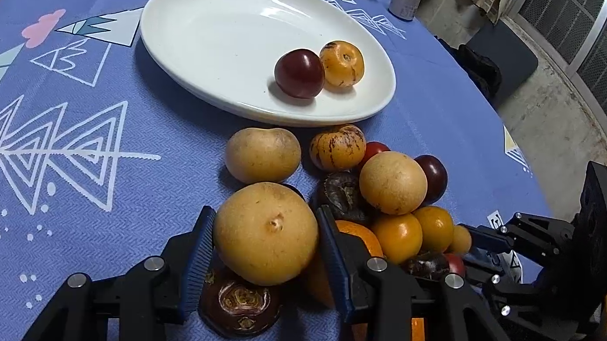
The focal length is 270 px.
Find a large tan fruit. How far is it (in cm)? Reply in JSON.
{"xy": [266, 232], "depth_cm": 9.8}
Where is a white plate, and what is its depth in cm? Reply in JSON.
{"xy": [217, 33], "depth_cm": 26.1}
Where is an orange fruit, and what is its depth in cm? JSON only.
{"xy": [398, 234], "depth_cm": 14.0}
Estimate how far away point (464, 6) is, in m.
1.19
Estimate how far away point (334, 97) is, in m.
0.24
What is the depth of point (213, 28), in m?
0.27
